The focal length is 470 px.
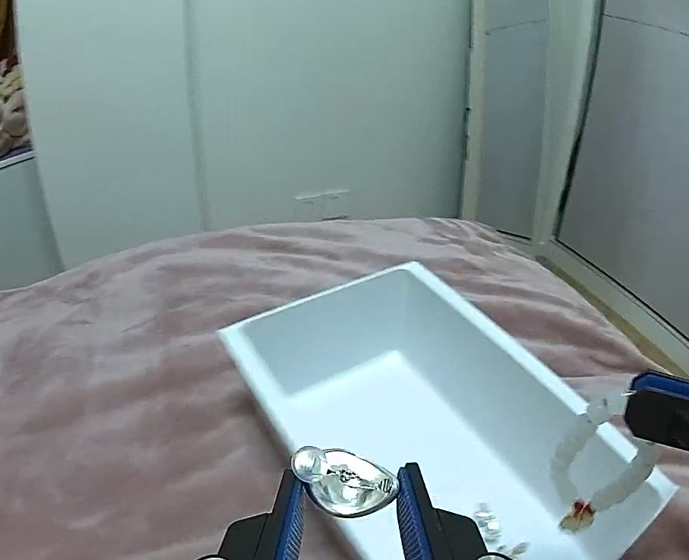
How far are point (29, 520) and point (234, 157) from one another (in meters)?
1.066

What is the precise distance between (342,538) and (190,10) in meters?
1.132

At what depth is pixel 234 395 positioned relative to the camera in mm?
401

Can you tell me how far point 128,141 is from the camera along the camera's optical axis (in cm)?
98.4

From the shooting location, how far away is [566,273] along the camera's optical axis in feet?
5.934

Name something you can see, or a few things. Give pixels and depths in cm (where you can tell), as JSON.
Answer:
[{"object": "white tray", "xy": [256, 343], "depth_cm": 35.5}, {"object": "white beaded bracelet", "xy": [594, 460]}]

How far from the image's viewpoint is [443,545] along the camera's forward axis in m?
0.079

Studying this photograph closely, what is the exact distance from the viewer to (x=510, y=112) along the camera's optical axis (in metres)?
1.547

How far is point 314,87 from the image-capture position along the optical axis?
1204 mm

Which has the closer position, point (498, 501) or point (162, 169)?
point (498, 501)

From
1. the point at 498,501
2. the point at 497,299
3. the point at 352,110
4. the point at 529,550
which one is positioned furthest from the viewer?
the point at 352,110

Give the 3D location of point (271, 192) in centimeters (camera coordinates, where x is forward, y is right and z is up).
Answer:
(131.6, -20.6, 25.4)

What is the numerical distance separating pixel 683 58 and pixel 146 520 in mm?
1753

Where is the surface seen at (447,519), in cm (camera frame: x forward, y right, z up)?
(8.8, 2.2, -5.0)

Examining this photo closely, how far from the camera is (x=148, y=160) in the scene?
102.9cm

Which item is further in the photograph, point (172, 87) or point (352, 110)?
point (352, 110)

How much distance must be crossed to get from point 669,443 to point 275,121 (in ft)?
4.008

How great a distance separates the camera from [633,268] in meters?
1.508
